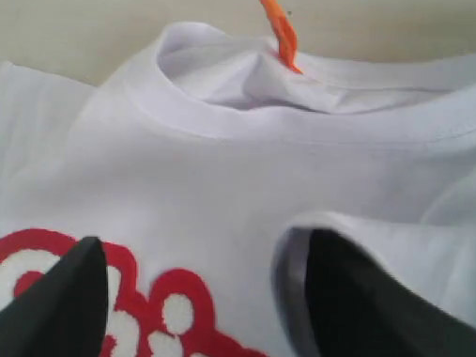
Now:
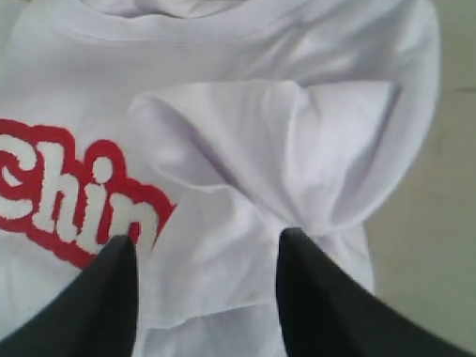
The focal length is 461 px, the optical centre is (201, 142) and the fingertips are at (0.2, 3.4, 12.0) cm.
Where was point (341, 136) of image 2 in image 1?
out of view
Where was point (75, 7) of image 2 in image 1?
[167, 93]
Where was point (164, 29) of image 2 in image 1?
[295, 127]
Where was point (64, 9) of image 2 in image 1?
[150, 94]
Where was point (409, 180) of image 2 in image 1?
out of view
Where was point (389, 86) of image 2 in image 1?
out of view
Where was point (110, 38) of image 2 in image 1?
[211, 135]
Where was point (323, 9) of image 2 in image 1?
out of view
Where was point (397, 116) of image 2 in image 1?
out of view
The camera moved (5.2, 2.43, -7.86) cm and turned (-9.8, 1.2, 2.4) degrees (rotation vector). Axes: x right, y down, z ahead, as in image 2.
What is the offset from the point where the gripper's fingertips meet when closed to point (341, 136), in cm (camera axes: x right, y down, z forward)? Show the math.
Same point in image 1: out of view, so can't triangulate
Depth ≈ 17.6 cm
Right of the camera = (x − centre x) × depth / focal length = (341 − 201) × 17.6 / 461 = 5.3 cm
Down from the camera = (y − centre y) × depth / focal length = (136 − 142) × 17.6 / 461 = -0.2 cm
Offset = (right, down, depth) − fingertips = (5.3, -0.2, 17.6) − (0.2, 3.4, 12.0) = (5.1, -3.6, 5.6) cm
Between the fingers? no
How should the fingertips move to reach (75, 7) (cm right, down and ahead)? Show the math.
Same point in image 1: (167, 93)
Lens distortion: small
With the camera's turn undone = (167, 93) rotated by (9.8, -1.2, -2.4) degrees = (152, 13)
Parallax in x = 152 − 75 = 77 px
Pixels from centre = 152 − 201 = -49 px
Depth = (focal length × move right − pixels from centre × move ahead) / parallax = (461 × 5.2 − (-49) × (-7.86)) / 77 = (2397.2 − 385.14) / 77 = 2012.06 / 77 = 26.1 cm
Right of the camera = (x − centre x) × depth / focal length = (75 − 201) × 26.1 / 461 = -7.1 cm
Down from the camera = (y − centre y) × depth / focal length = (7 − 142) × 26.1 / 461 = -7.6 cm
Offset = (right, down, depth) − fingertips = (-7.1, -7.6, 26.1) − (0.2, 3.4, 12.0) = (-7.3, -11.0, 14.1) cm
Between the fingers? no
